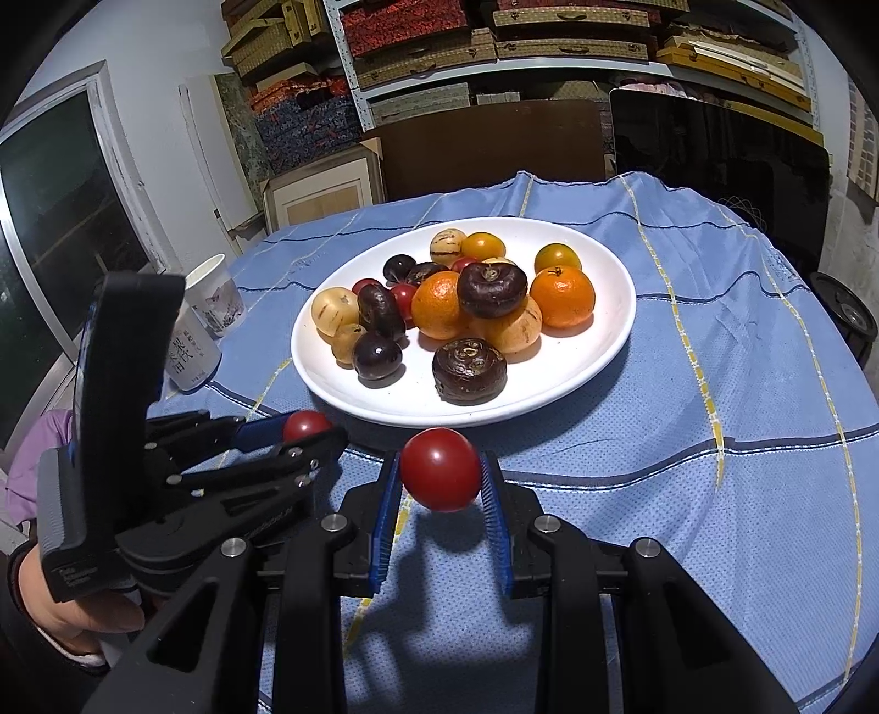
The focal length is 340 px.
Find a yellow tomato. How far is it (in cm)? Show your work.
Location: (480, 246)
Endpoints: (461, 246), (505, 246)
Span in pixels = 505 - 461 = 44 px
Actual span: about 3.8 cm
Distance from the camera = focal length * actual span / span in pixels = 340 * 3.8 / 44 = 29.4 cm
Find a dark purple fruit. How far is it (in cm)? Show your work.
Location: (377, 355)
Endpoints: (357, 374), (392, 340)
Span in pixels = sqrt((392 - 357)^2 + (374 - 340)^2) = 49 px
Actual span: about 3.1 cm
Distance from the camera = focal length * actual span / span in pixels = 340 * 3.1 / 49 = 21.5 cm
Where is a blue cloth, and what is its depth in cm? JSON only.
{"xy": [642, 427], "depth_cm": 16.2}
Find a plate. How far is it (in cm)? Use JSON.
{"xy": [560, 365], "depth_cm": 19.9}
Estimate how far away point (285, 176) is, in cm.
121.5
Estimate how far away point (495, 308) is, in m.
0.185
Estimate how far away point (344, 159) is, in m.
1.110
